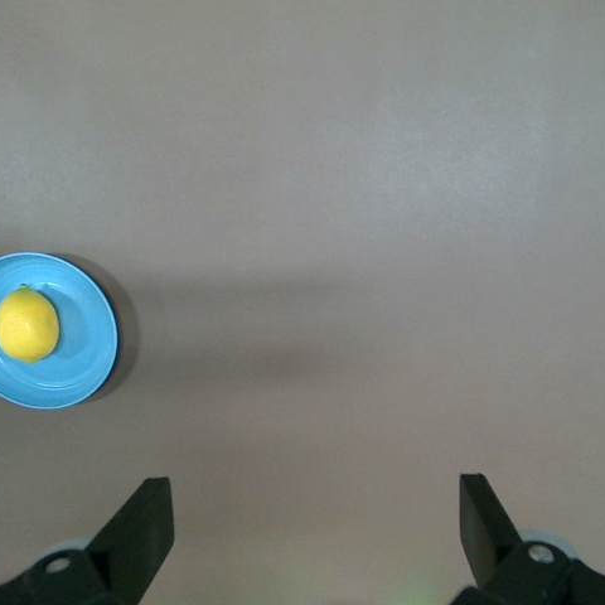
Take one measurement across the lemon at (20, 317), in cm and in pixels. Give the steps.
Actual size ≈ 8.4 cm
Endpoints: (7, 295), (45, 357)
Size in the image = √((45 − 7)² + (357 − 295)²) = 73 px
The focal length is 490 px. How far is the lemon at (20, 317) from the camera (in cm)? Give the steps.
Depth = focal length × actual size / size in the image = 490 × 8.4 / 73 = 56.4 cm
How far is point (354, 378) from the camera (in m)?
0.624
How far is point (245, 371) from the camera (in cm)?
62.6
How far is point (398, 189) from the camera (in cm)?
58.2
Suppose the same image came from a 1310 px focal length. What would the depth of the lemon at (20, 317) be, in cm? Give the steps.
Depth = focal length × actual size / size in the image = 1310 × 8.4 / 73 = 150.7 cm
